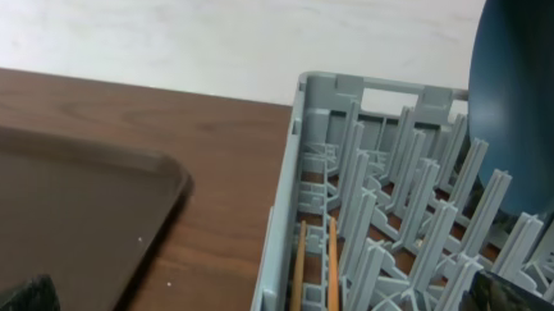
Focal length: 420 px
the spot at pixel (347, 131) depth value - 0.44 m
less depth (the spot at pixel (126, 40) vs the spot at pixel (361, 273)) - the spot at pixel (361, 273)
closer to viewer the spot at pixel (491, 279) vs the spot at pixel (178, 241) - the spot at pixel (491, 279)
